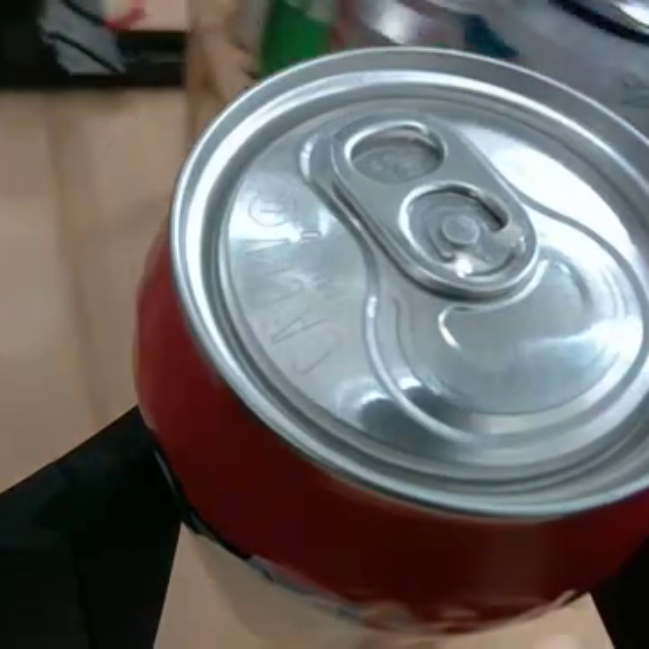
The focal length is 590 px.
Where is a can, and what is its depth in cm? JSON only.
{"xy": [440, 361], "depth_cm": 6.2}
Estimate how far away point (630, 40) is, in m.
0.123
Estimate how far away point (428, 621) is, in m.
0.065
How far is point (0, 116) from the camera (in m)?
0.500
